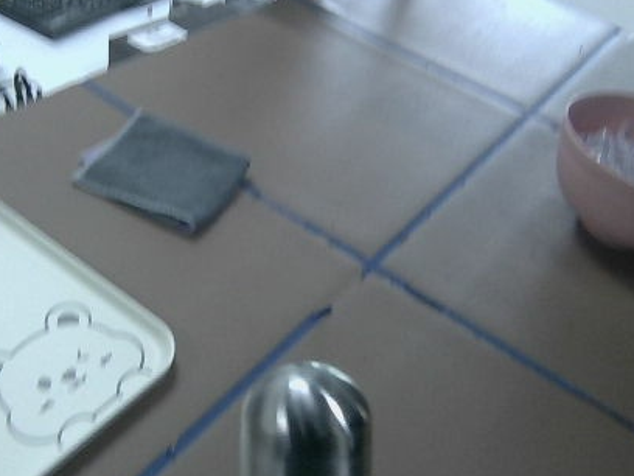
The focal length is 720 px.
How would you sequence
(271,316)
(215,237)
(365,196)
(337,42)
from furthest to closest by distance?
1. (337,42)
2. (365,196)
3. (215,237)
4. (271,316)

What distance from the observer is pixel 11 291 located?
21.93 inches

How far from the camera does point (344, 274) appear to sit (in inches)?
25.94

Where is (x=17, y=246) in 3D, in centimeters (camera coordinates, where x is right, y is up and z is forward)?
(-25.5, -0.7, 59.7)

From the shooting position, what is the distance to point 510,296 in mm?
684

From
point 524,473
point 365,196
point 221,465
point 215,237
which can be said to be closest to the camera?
point 221,465

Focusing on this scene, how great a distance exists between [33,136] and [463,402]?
48.7cm

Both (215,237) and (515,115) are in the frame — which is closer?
(215,237)

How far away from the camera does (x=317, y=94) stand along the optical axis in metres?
0.900

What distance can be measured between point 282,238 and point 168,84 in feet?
0.939

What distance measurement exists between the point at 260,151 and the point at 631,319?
0.398 metres

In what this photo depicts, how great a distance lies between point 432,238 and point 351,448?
1.982 ft

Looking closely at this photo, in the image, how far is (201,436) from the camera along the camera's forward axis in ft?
1.627

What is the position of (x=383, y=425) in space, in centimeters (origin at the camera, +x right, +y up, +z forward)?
(4.8, -13.8, 53.9)

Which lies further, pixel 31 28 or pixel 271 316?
pixel 31 28

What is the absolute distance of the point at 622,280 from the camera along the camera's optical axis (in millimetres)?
733

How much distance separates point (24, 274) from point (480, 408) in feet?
1.247

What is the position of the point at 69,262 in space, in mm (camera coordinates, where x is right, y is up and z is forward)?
(-207, -20, 588)

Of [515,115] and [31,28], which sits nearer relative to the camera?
[515,115]

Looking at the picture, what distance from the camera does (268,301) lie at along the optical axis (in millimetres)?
612

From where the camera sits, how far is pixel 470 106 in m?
0.950

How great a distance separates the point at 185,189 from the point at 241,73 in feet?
0.867

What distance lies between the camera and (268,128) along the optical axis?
0.820m
